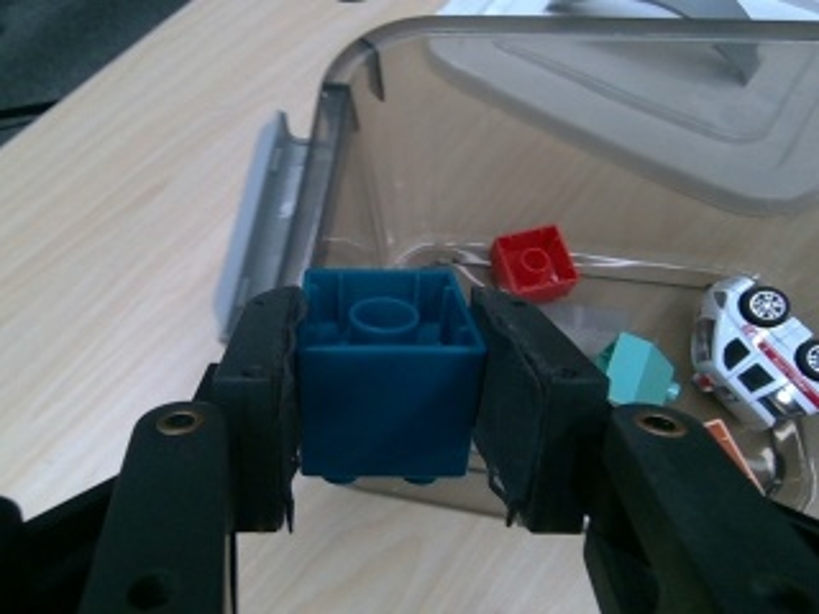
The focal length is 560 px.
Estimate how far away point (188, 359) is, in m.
0.30
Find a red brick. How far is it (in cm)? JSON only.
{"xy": [536, 262], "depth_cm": 27.4}
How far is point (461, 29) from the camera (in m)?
0.19
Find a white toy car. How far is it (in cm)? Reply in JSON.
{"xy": [774, 349], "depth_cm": 22.3}
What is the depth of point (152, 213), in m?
0.34
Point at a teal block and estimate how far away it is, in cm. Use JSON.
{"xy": [638, 369], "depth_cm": 23.4}
